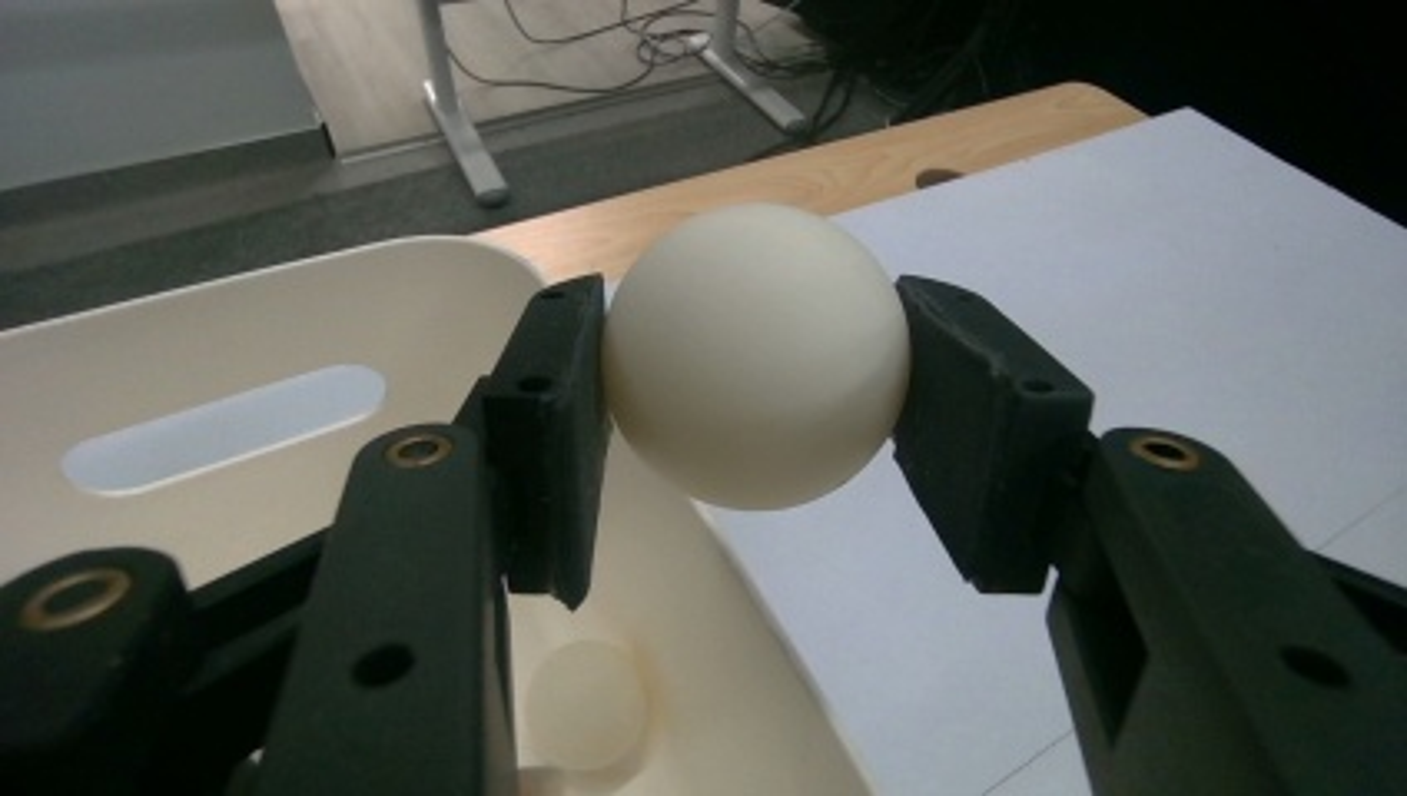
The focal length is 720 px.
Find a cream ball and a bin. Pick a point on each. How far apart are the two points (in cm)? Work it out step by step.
Cream ball: pixel (754, 353), depth ~ 9.8 cm
Bin: pixel (214, 333), depth ~ 18.3 cm
Difference in the image plane ~ 13.3 cm
Depth difference = 18.3 - 9.8 = 8.5 cm
Distance = sqrt(difference in the image plane**2 + depth difference**2) = sqrt(13.3**2 + 8.5**2) = 15.8 cm
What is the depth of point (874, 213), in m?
0.474
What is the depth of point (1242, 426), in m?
0.377
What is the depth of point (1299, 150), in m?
1.140
